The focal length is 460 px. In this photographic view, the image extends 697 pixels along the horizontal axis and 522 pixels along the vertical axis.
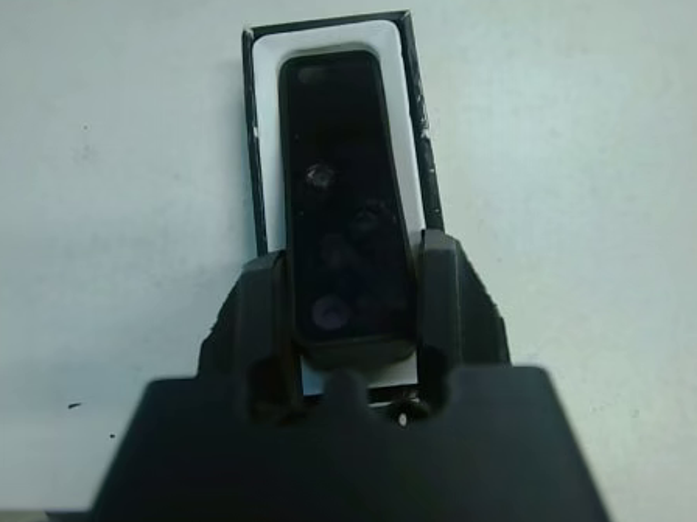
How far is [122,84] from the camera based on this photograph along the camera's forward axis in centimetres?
15.2

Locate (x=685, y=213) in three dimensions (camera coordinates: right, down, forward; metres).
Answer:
(0.107, -0.015, 0.145)

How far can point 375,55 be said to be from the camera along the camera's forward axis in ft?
0.423

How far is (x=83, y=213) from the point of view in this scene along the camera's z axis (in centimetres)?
14.4

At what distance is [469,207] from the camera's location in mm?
145

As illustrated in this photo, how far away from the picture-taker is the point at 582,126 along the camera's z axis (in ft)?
0.494

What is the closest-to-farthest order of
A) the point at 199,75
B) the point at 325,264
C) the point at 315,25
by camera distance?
the point at 325,264 < the point at 315,25 < the point at 199,75

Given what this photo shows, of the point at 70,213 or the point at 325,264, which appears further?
the point at 70,213

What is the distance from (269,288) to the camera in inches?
3.81

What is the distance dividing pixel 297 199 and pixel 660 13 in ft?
0.481

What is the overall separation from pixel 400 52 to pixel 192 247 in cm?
8.3

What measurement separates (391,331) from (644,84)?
127mm

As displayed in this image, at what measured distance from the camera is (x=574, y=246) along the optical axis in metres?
0.143

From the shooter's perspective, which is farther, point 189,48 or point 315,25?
point 189,48

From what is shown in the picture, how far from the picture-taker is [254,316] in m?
0.090

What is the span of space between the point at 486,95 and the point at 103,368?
146 millimetres

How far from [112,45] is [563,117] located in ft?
0.493

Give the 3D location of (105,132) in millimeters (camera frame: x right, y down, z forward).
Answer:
(-77, -41, 149)

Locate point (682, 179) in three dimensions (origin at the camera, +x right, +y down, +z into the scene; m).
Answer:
(0.108, -0.026, 0.147)

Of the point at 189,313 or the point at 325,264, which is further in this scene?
the point at 189,313

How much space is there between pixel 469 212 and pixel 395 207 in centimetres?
4.1

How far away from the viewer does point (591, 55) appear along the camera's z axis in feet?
0.510

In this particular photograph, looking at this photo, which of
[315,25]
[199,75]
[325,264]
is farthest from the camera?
[199,75]
